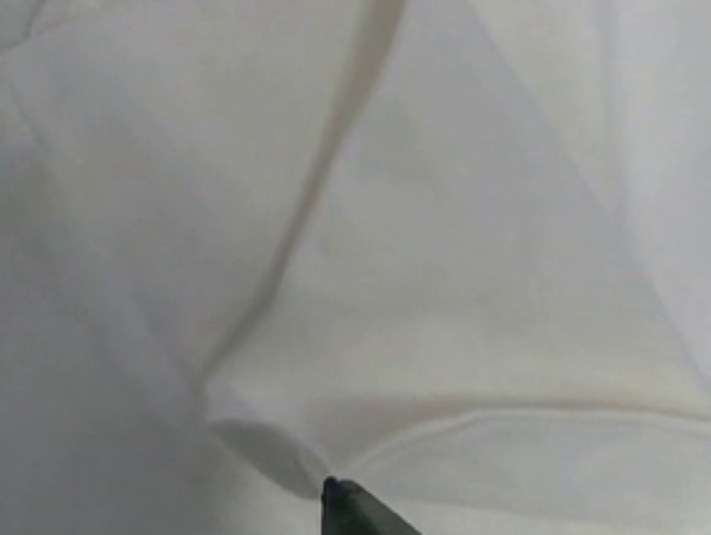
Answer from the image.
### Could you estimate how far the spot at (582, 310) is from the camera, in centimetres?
It's roughly 21.9 cm from the lens.

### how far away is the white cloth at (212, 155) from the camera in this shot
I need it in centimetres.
I'd estimate 17.8 cm.

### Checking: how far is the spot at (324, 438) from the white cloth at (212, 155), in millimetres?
Just about 64 mm.

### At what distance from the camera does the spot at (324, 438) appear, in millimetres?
It's 202 mm away.

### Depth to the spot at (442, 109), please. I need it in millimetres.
197 mm, roughly.

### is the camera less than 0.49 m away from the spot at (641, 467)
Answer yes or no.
Yes

